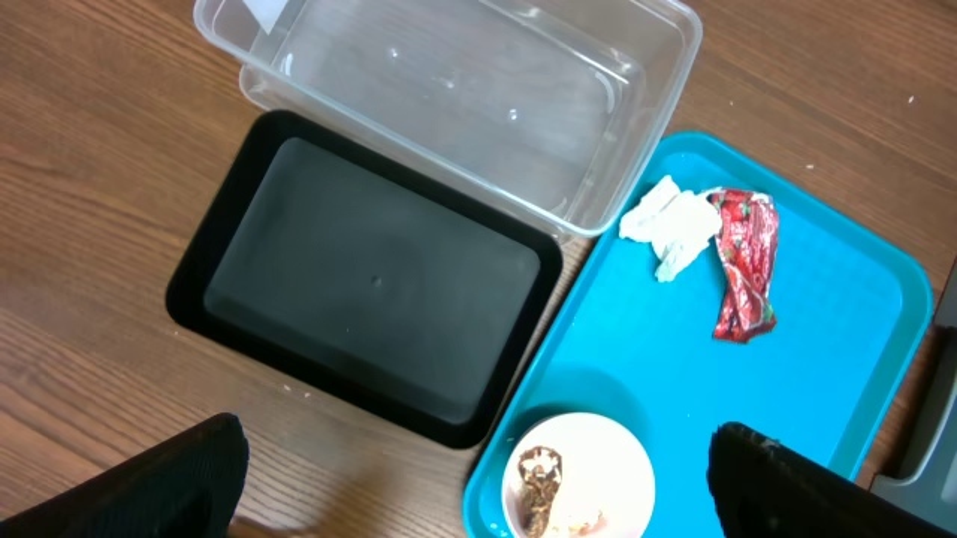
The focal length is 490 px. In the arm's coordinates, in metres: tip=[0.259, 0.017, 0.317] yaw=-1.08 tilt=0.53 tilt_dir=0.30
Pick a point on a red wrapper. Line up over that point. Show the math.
Red wrapper: at (745, 239)
Going straight down, the gripper lands at: (437, 335)
Error right in the image ≈ 0.267 m
Error up in the image ≈ 0.084 m
Image right, in the arm's axes = (cos(yaw), sin(yaw)) = (cos(-1.08), sin(-1.08)) = (0.471, -0.882)
Image up, in the arm's axes = (-sin(yaw), cos(yaw)) = (0.882, 0.471)
Move = error right × image right + error up × image up = 0.267 × (0.471, -0.882) + 0.084 × (0.882, 0.471) = (0.200, -0.196) m
Goal = tip + move = (0.259, 0.017) + (0.200, -0.196) = (0.459, -0.179) m
Length of the move = √(0.200² + (-0.196)²) = 0.280 m
Lined up to begin with (within 0.02 m)? 0.280 ≥ 0.02, so no
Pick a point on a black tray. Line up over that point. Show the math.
Black tray: at (361, 277)
Going straight down, the gripper lands at: (437, 335)
Error right in the image ≈ -0.065 m
Error up in the image ≈ 0.048 m
Image right, in the arm's axes = (cos(yaw), sin(yaw)) = (cos(-1.08), sin(-1.08)) = (0.471, -0.882)
Image up, in the arm's axes = (-sin(yaw), cos(yaw)) = (0.882, 0.471)
Move = error right × image right + error up × image up = -0.065 × (0.471, -0.882) + 0.048 × (0.882, 0.471) = (0.012, 0.080) m
Goal = tip + move = (0.259, 0.017) + (0.012, 0.080) = (0.271, 0.097) m
Length of the move = √(0.012² + 0.080²) = 0.081 m
Lined up to begin with (within 0.02 m)? 0.081 ≥ 0.02, so no
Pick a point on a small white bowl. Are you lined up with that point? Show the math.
Small white bowl: at (606, 464)
Going straight down, the gripper lands at: (437, 335)
Error right in the image ≈ 0.139 m
Error up in the image ≈ -0.105 m
Image right, in the arm's axes = (cos(yaw), sin(yaw)) = (cos(-1.08), sin(-1.08)) = (0.471, -0.882)
Image up, in the arm's axes = (-sin(yaw), cos(yaw)) = (0.882, 0.471)
Move = error right × image right + error up × image up = 0.139 × (0.471, -0.882) + (-0.105) × (0.882, 0.471) = (-0.027, -0.172) m
Goal = tip + move = (0.259, 0.017) + (-0.027, -0.172) = (0.232, -0.155) m
Length of the move = √((-0.027)² + (-0.172)²) = 0.174 m
Lined up (within 0.02 m)? 0.174 ≥ 0.02, so no
